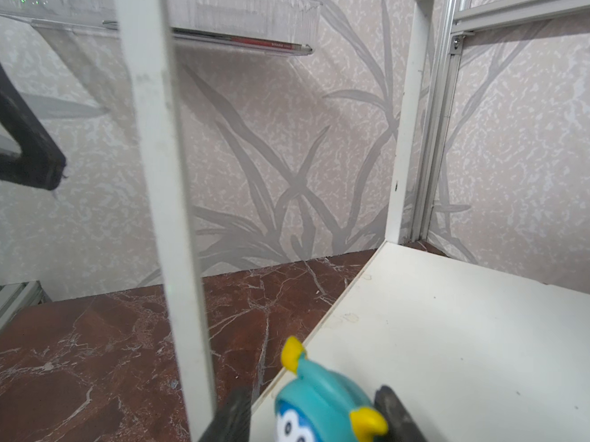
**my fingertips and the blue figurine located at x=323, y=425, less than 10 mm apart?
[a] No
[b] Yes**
a

